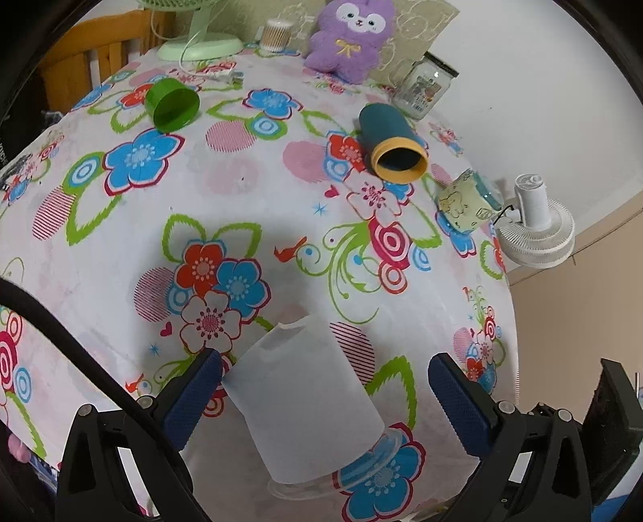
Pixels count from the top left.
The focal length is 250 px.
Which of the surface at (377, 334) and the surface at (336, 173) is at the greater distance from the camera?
The surface at (336, 173)

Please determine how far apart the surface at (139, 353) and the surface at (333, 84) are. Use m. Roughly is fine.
Roughly 0.47 m

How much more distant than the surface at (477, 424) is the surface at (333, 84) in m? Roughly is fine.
Roughly 0.27 m

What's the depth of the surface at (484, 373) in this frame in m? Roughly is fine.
Roughly 0.22 m

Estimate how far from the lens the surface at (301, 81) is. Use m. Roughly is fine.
Roughly 0.30 m

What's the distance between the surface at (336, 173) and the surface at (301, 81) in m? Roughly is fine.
Roughly 0.22 m

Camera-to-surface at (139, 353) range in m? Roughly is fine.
Roughly 0.12 m

